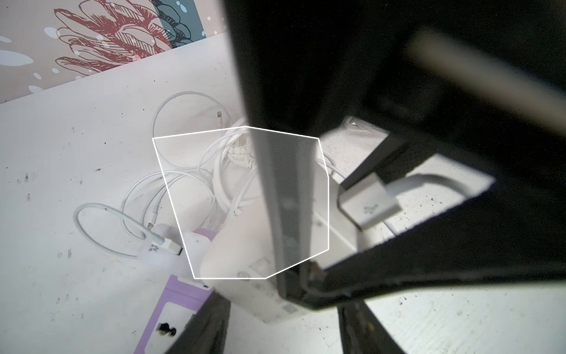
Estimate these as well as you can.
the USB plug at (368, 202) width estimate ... 0.014 m.
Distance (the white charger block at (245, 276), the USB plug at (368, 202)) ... 0.048 m.
